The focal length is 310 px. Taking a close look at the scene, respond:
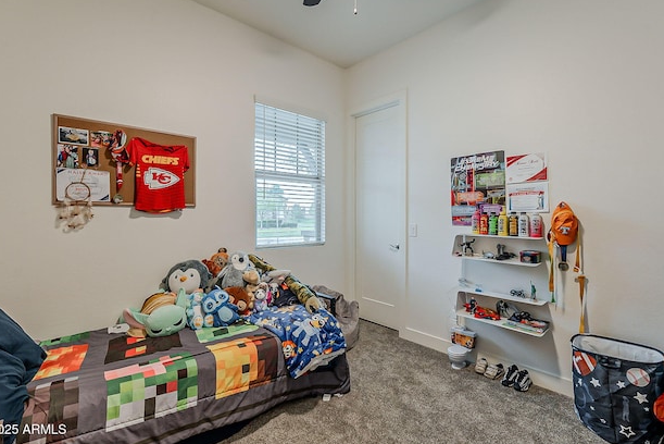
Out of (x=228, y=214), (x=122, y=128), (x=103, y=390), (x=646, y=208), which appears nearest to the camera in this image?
(x=103, y=390)

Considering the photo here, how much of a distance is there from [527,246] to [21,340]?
10.5 feet

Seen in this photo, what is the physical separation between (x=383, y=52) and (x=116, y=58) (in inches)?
97.4

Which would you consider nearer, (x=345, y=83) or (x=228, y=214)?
(x=228, y=214)

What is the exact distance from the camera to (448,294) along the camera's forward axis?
2.83 meters

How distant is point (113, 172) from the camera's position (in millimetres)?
2278

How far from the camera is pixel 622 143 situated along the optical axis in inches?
76.2

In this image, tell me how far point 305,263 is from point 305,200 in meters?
0.71

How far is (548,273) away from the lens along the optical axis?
2.25 meters

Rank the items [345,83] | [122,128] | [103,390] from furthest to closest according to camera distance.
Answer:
1. [345,83]
2. [122,128]
3. [103,390]

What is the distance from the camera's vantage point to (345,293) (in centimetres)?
388

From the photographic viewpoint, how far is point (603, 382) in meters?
1.73

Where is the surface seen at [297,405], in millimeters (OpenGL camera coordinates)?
(-226, -1198, -2052)

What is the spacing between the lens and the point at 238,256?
2604mm

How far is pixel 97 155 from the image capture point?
2213mm

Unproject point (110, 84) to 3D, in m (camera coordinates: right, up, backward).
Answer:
(-1.61, 1.00, -2.27)

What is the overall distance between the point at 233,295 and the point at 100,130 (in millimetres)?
1513

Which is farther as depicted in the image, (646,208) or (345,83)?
(345,83)

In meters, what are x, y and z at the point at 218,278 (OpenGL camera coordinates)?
(-0.90, -0.45, -2.50)

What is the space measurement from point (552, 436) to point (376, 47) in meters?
3.52

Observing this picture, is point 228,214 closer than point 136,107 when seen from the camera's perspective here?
No

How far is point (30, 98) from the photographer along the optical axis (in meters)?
2.01

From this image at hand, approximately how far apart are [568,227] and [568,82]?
1.02 m
